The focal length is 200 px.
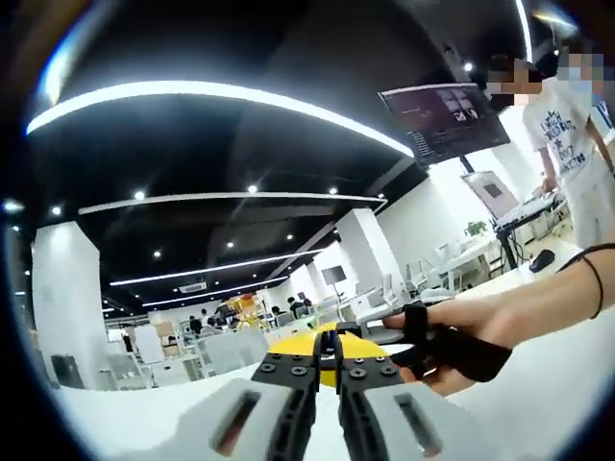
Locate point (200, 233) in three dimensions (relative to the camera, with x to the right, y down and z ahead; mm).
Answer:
(-2404, -57, 3430)

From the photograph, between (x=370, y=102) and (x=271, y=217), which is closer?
(x=370, y=102)

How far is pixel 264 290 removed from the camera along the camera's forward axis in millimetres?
6172

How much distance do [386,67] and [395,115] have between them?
1.972m

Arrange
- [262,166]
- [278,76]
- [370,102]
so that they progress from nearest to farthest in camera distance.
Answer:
[278,76]
[370,102]
[262,166]

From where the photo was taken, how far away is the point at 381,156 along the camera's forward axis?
3.468 metres

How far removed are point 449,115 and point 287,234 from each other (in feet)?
15.380

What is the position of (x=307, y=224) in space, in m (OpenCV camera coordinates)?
(-0.408, -0.309, 4.986)

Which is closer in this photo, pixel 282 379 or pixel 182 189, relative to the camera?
pixel 282 379

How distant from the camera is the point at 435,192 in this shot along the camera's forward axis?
416.3 centimetres

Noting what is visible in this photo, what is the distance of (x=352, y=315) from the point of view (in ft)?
9.171

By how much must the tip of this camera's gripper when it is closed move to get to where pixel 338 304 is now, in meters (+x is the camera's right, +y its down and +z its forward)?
(0.218, 0.920, 2.645)

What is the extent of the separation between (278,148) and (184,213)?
1873 millimetres

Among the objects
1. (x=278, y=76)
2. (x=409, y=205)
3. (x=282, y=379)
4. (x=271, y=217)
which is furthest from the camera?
(x=409, y=205)

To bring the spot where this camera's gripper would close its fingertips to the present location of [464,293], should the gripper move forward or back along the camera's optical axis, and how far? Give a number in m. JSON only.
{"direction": "forward", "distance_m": 0.449}

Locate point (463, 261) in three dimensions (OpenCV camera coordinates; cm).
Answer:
(136.2, 24.2, 162.0)

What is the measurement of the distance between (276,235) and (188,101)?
147.20 inches

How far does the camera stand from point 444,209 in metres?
4.040

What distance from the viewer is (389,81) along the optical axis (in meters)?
1.924

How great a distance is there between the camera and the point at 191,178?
2280mm

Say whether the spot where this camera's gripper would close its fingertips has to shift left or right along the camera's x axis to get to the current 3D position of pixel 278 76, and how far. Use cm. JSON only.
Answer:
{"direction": "left", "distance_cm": 45.2}

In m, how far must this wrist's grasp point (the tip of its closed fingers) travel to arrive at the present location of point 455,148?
0.832

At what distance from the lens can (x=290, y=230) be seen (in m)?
4.955

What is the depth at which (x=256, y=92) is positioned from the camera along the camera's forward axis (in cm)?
127.0

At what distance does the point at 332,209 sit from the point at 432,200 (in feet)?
7.936

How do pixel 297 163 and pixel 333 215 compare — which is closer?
pixel 297 163

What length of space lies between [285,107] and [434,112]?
4.492 feet
